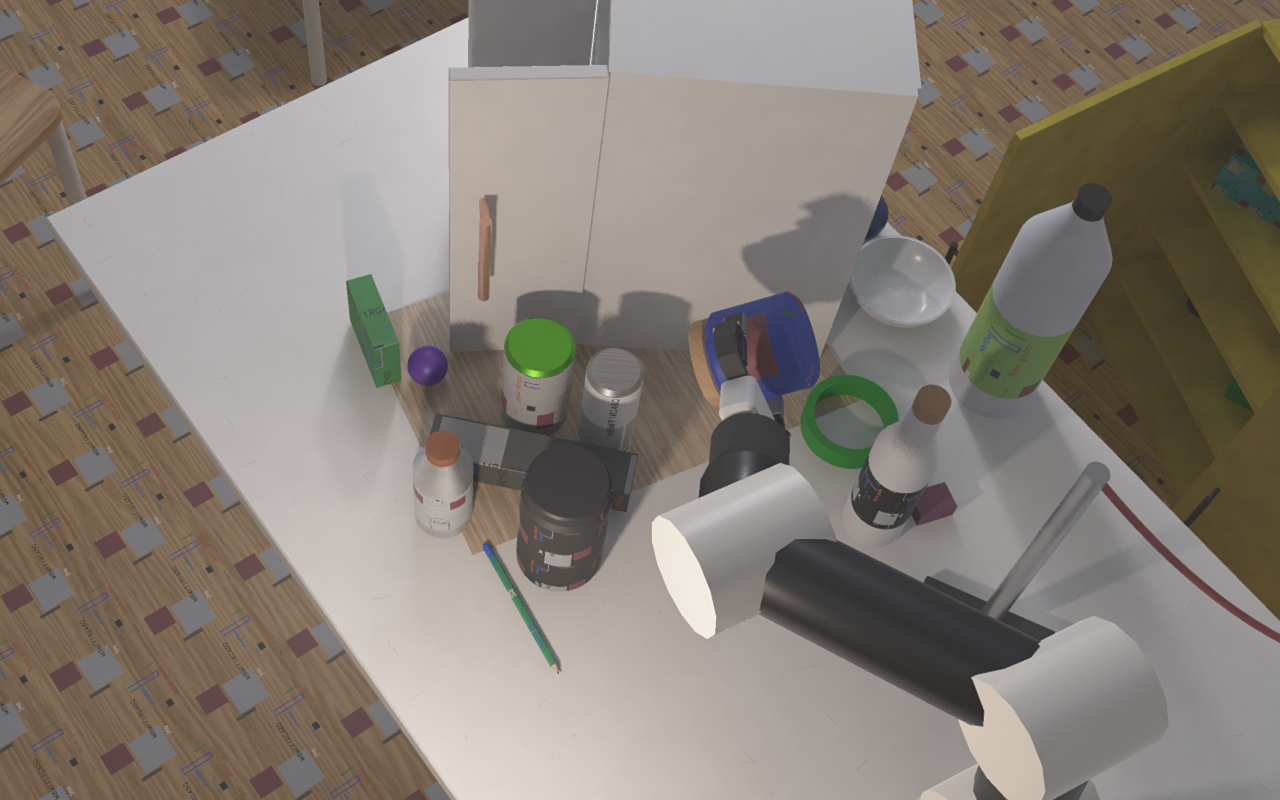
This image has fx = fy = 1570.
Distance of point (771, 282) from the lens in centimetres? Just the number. 150
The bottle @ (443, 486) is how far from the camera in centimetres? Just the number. 139
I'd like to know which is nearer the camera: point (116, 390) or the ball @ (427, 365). ball @ (427, 365)
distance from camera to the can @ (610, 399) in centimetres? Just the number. 143
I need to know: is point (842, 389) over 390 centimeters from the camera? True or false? False.
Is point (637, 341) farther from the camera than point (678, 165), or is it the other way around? point (637, 341)
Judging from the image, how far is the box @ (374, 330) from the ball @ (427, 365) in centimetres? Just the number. 6
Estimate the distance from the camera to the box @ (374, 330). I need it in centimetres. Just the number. 150
